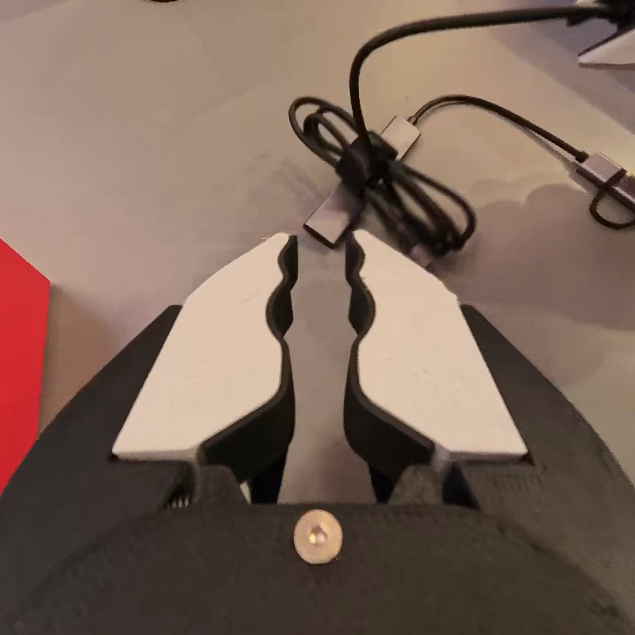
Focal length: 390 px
Q1. Can you tell how far pixel (23, 140) is from the camera? (Unit: centimeters)
A1. 24.7 cm

Q2. Need depth of pixel (288, 0) from the camera. (Unit: centimeters)
A2. 29.3 cm

Q3. I want to know how far pixel (542, 397) is from the camera. (Unit: centimeters)
A3. 7.3 cm

Q4. At what distance from the camera does pixel (370, 495) appear? (Unit: centimeters)
A4. 18.6 cm

Q5. Distance from pixel (573, 169) to pixel (542, 397)? (Unit: centimeters)
A5. 23.8 cm

Q6. From where this photo was taken, how far away is pixel (374, 103)? (Unit: centimeters)
A6. 25.8 cm

